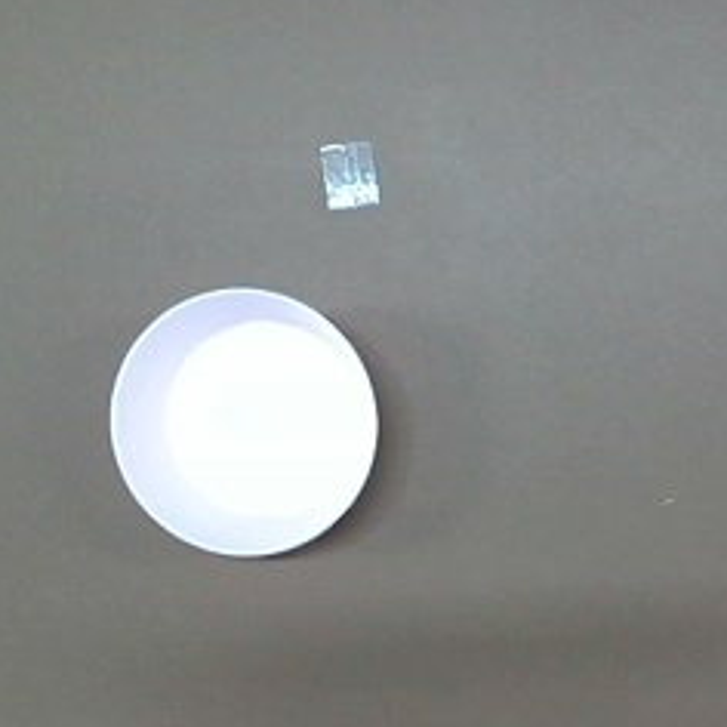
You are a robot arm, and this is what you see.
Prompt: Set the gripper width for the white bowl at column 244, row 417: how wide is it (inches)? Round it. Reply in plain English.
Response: Side to side, the width of the white bowl at column 244, row 417 is about 5 inches.

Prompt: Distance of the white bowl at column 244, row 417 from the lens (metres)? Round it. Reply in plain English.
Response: The estimated depth of the white bowl at column 244, row 417 from the camera is 0.57 metres.

